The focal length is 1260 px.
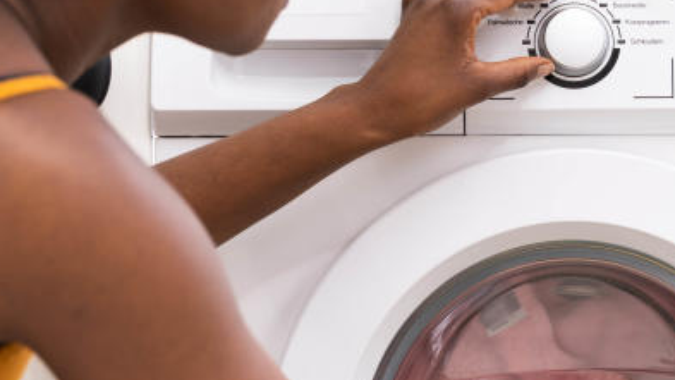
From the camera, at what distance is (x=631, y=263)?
93 centimetres

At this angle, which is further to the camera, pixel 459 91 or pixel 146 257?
pixel 459 91

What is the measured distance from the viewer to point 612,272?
955 millimetres

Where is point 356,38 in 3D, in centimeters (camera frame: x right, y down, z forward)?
(1, -11, 91)

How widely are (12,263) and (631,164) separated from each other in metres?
0.49

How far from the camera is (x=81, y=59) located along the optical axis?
0.68m

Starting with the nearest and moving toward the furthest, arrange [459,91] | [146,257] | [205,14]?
[146,257] → [205,14] → [459,91]

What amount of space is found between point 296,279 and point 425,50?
0.20m

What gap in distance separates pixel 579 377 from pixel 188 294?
524 mm

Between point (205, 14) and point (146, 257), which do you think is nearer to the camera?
point (146, 257)

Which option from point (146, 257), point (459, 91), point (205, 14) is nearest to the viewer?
point (146, 257)

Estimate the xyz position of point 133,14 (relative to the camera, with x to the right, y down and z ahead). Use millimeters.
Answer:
(-104, -90, 658)

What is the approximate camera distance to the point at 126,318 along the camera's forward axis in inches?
21.4

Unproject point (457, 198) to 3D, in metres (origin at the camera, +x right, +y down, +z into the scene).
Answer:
(0.09, 0.01, 0.89)

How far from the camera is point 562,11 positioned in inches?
34.9

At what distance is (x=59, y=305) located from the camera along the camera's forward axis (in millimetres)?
544

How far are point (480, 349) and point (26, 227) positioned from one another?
533 millimetres

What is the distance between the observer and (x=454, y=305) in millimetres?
965

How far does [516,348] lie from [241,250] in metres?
0.24

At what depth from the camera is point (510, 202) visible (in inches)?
34.9

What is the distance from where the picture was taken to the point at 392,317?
91 centimetres

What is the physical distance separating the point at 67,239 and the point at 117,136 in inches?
2.5

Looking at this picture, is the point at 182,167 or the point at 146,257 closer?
the point at 146,257
